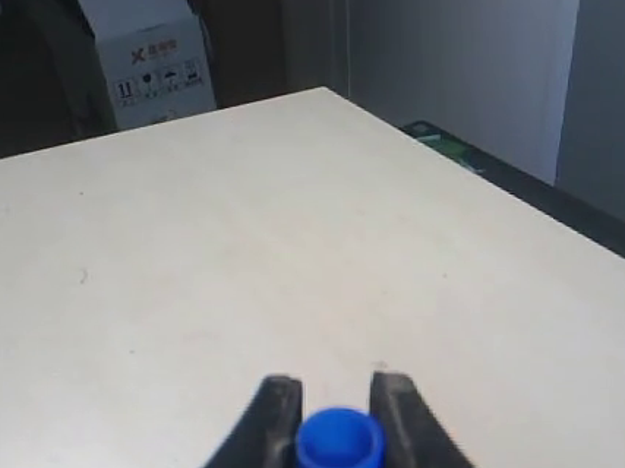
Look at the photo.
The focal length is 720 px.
Say whether point column 592, row 370 is located less than 7.3in from the camera that shot this. Yes or no? Answer: No
From the camera's point of view, is point column 28, row 204 or point column 619, row 196 farther away? Answer in a sentence. Answer: Of point column 619, row 196 and point column 28, row 204, the more remote from the camera is point column 619, row 196.
quick check: point column 619, row 337 or point column 496, row 103 closer to cam? Answer in a sentence. Answer: Point column 619, row 337 and point column 496, row 103 differ in depth, and the closer of them is point column 619, row 337.
